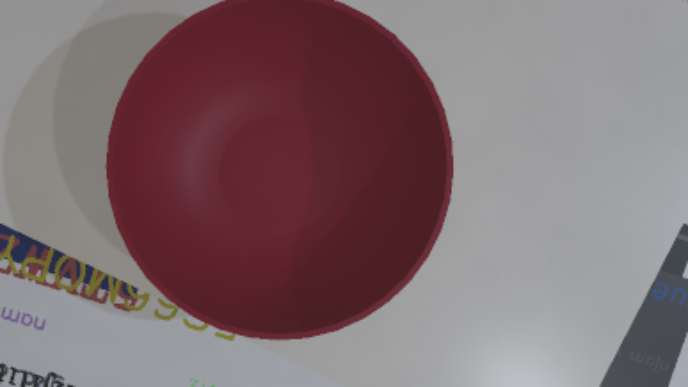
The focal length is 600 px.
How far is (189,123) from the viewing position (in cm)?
30.4

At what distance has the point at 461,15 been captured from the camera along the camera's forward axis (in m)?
0.336

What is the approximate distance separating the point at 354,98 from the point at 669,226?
0.185 metres

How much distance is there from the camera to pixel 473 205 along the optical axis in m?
0.335

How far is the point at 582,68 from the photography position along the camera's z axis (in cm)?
34.4

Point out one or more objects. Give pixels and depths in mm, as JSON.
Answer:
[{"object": "bowl", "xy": [280, 165], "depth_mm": 318}]

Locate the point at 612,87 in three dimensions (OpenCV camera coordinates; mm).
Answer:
(141, -55, 345)

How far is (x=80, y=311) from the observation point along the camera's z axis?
1.007 feet

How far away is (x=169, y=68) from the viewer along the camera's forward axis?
280mm

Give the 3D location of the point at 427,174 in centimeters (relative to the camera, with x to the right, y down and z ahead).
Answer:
(3.9, -0.8, 29.4)

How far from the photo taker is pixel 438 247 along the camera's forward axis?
332 millimetres

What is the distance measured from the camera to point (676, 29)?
1.149 ft
